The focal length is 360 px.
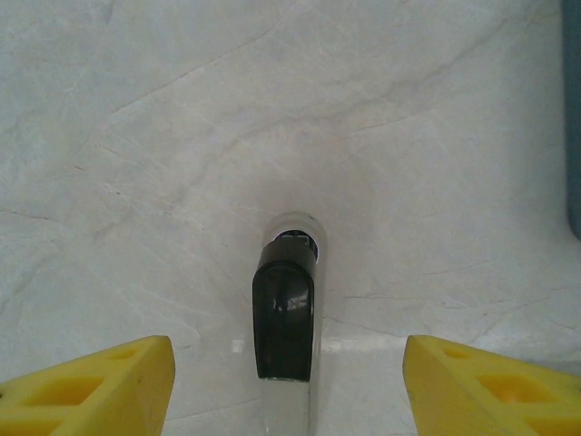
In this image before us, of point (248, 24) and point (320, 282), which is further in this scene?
point (320, 282)

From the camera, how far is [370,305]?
213mm

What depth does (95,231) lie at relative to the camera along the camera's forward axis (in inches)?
8.68

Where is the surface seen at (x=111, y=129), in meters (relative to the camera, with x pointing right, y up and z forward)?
(-0.102, 0.052, 0.207)

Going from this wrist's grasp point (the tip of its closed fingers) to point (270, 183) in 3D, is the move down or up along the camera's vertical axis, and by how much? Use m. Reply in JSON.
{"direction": "up", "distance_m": 0.056}

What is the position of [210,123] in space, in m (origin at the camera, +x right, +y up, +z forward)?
(-0.042, 0.054, 0.200)

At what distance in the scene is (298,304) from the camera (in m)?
0.153

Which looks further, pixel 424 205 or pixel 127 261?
pixel 127 261

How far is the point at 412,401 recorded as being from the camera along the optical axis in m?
0.088

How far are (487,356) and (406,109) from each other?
145 mm

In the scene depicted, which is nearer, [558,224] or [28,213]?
[558,224]

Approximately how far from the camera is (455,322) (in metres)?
0.210

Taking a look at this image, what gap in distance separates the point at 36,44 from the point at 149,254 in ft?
0.445

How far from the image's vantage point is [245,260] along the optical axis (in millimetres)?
215

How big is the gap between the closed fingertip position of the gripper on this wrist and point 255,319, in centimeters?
7.0

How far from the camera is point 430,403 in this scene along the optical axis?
0.254 feet

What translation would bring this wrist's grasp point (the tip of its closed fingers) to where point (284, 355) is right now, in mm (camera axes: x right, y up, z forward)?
(-1, -28, 71)

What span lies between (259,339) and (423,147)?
0.131 metres

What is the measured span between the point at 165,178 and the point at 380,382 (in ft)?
0.598

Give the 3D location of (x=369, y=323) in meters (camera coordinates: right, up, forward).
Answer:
(0.051, -0.063, 0.216)

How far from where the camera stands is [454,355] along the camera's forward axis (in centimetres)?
7.8

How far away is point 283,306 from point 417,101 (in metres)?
0.127

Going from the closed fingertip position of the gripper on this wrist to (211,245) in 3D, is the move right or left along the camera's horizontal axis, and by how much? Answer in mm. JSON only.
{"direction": "left", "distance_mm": 45}

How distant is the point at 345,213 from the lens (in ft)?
0.667

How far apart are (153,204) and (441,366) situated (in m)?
0.184
